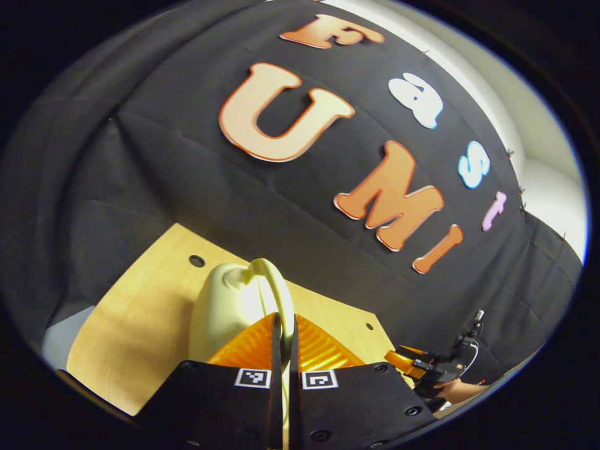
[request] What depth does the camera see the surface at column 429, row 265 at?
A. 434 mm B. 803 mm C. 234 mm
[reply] B.
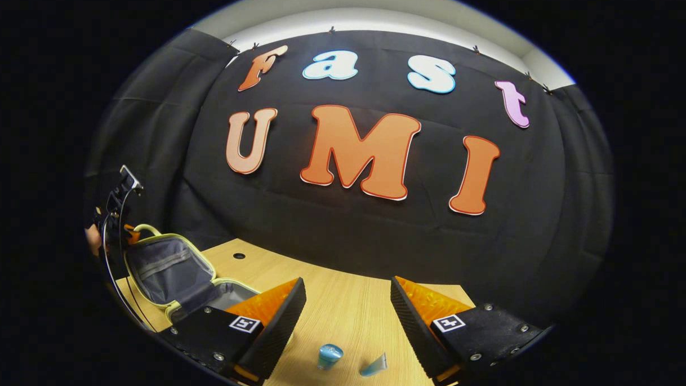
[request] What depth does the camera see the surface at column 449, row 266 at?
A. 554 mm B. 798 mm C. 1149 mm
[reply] A.
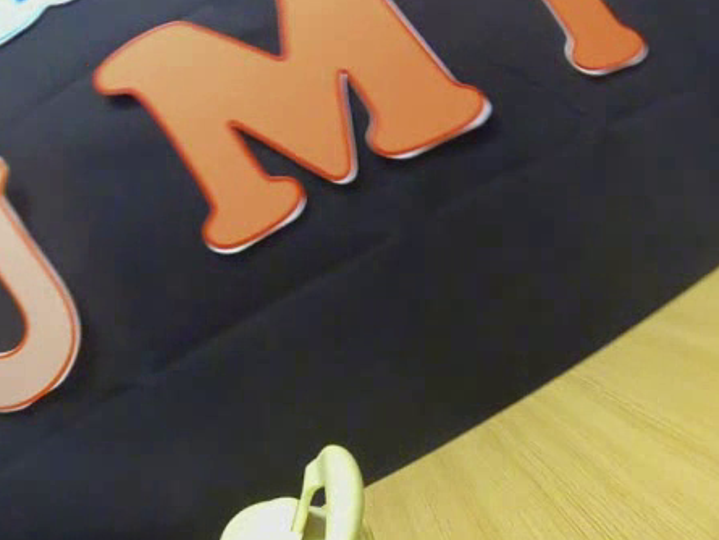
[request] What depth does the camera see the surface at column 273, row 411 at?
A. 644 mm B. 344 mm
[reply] A.
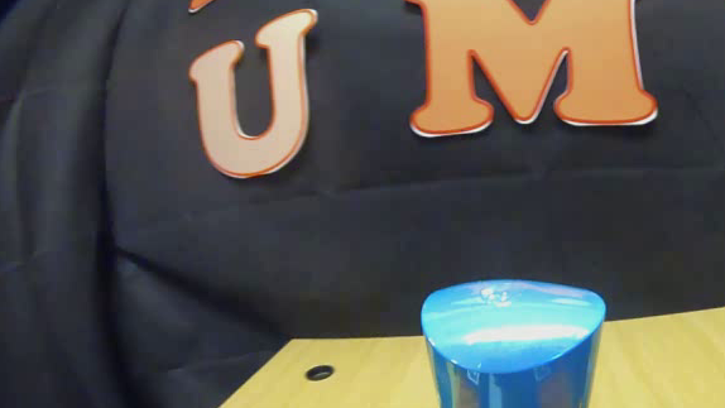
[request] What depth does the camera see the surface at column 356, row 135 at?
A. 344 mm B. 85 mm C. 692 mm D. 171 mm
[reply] C.
